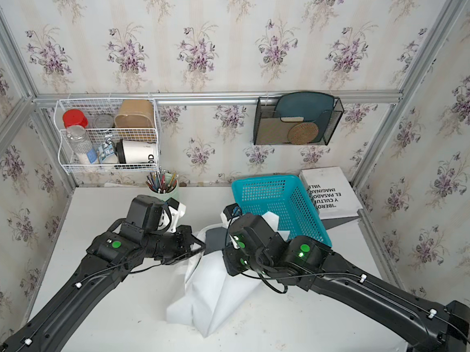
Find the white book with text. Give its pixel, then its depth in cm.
(333, 195), 108.7 cm
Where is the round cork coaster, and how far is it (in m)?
(299, 133), 0.993 m
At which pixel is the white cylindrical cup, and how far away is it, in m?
(127, 152), 0.938 m
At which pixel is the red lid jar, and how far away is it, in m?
(72, 117), 0.940 m
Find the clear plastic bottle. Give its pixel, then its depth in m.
(80, 146), 0.933 m
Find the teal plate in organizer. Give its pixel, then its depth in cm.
(307, 107), 94.5 cm
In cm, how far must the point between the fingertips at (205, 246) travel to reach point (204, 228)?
4.7
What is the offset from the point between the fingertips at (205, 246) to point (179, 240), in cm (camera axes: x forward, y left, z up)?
-8.0, 5.8, 2.3
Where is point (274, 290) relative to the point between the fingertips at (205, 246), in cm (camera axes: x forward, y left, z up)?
-13.5, -13.7, -7.2
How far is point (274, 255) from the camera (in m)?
0.53
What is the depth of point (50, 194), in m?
1.11
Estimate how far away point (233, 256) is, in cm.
63.7
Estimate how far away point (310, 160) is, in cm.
120.1
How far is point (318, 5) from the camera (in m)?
0.80
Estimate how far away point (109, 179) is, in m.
1.25
